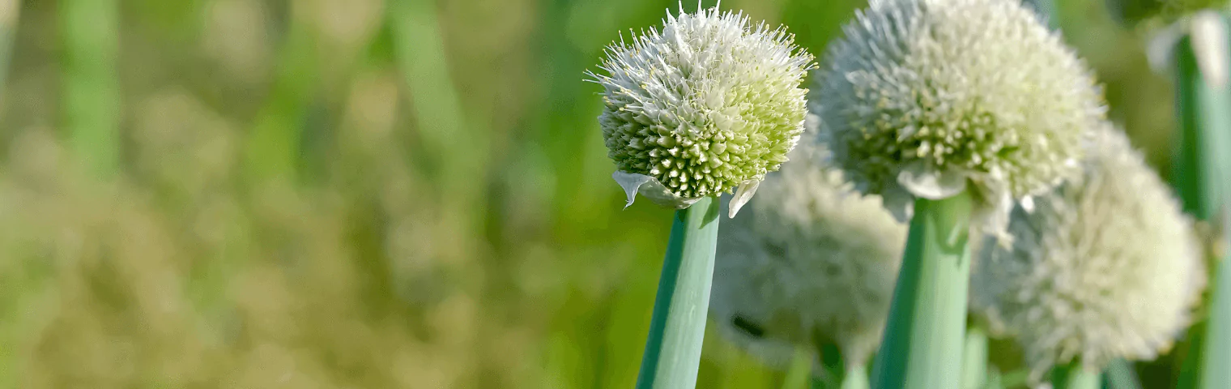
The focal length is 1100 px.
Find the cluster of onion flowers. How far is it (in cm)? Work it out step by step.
Pixel: (807, 266)
Endpoints: (769, 365), (841, 175)
Size in the image = sqrt((841 - 769)^2 + (365 - 175)^2) = 203 px
True size: about 5.0 cm
Depth = focal length * true size / size in the image = 1100 * 5.0 / 203 = 27.1 cm
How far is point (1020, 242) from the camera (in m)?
0.270
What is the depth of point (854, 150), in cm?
21.3
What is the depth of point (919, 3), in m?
0.211
